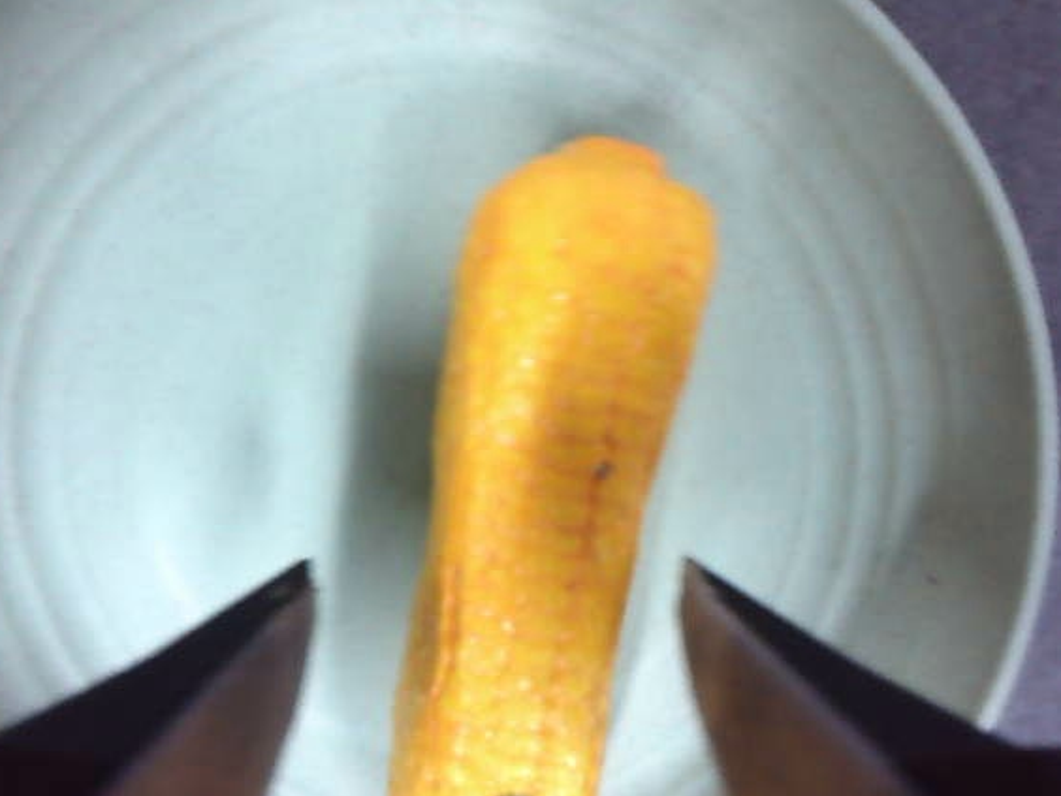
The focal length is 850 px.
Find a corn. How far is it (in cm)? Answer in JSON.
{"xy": [584, 279], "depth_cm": 11.9}
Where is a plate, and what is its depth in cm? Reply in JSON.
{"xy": [181, 194], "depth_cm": 14.9}
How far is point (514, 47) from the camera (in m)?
0.148
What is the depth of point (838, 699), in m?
0.086
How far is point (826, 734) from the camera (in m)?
0.081
